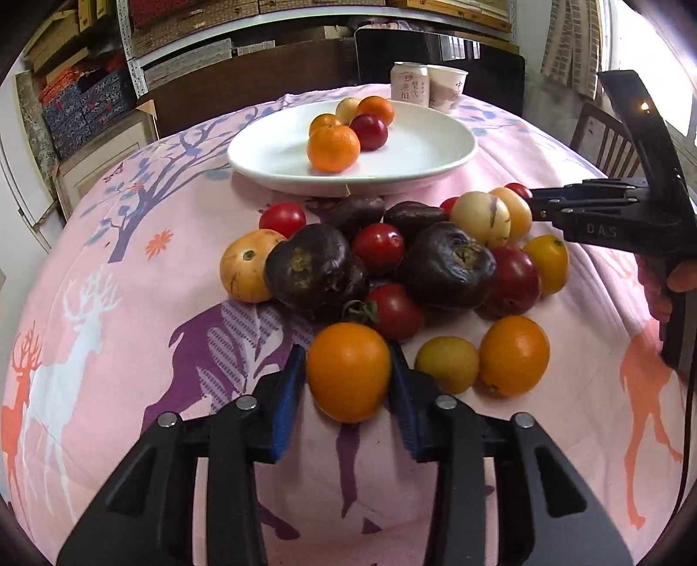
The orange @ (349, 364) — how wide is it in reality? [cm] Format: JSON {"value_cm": 3.3}
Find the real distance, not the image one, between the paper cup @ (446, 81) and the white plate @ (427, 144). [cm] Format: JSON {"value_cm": 19.3}
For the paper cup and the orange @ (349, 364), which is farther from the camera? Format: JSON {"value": "paper cup"}
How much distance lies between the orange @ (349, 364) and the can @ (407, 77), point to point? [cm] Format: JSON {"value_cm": 42.7}
